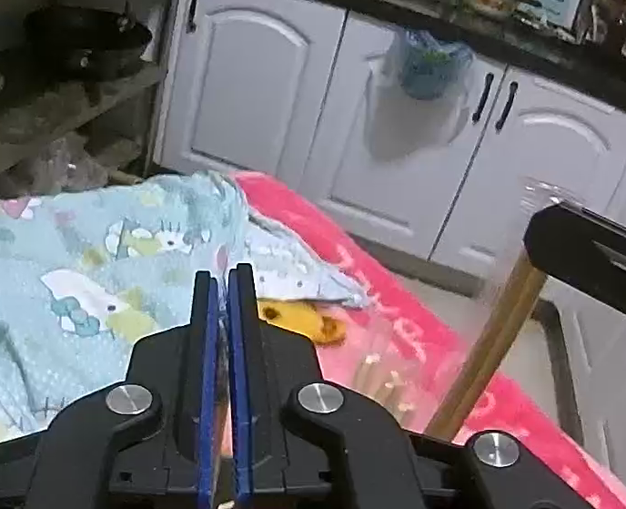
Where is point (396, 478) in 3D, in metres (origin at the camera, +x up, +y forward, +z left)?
(-0.030, 0.069, -0.012)

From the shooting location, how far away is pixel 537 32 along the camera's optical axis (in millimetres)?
1466

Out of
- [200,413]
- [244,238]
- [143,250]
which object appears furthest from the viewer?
[244,238]

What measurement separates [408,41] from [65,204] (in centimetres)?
91.4

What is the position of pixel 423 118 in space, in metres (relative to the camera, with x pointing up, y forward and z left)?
(0.324, 1.343, -0.279)

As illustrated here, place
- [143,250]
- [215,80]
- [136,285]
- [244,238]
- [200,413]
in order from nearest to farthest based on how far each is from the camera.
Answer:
1. [200,413]
2. [136,285]
3. [143,250]
4. [244,238]
5. [215,80]

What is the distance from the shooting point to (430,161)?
1403mm

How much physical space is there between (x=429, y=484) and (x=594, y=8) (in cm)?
188.4

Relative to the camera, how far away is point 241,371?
0.092 metres

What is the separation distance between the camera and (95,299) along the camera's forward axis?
43.0 cm

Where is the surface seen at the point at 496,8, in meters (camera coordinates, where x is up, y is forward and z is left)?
(0.681, 1.464, -0.560)

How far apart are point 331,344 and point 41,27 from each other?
1.084m

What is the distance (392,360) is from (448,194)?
1004 mm

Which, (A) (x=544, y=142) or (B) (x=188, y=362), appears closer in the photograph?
(B) (x=188, y=362)

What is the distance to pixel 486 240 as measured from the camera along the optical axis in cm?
149.8

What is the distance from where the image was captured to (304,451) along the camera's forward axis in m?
0.078

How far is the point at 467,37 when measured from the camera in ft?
3.997

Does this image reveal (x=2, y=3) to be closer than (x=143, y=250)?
No

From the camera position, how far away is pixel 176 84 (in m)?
1.418

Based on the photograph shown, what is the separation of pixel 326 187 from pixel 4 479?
4.780 ft

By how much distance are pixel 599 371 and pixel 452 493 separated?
1.348 metres

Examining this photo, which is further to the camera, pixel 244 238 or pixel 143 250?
pixel 244 238

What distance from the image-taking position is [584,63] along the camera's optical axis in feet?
4.392
